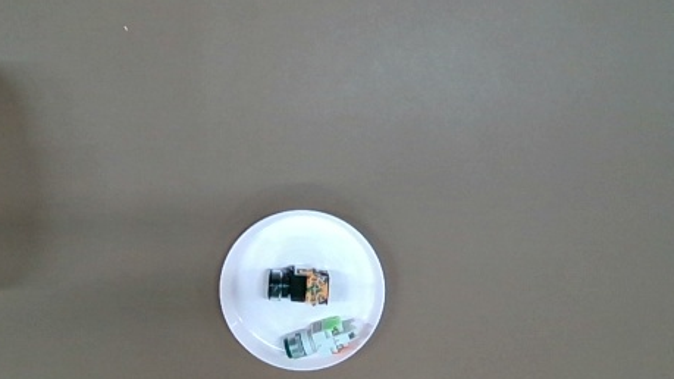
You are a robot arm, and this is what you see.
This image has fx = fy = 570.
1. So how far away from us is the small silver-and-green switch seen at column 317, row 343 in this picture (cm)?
I'd estimate 63.2 centimeters.
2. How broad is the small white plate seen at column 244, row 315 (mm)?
About 187 millimeters across.
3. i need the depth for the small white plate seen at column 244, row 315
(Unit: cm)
The depth is 65.2 centimeters.
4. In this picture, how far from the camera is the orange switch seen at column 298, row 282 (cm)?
Roughly 62.4 centimeters.
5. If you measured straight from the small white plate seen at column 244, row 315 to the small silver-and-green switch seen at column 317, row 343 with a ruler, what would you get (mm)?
roughly 91 millimeters
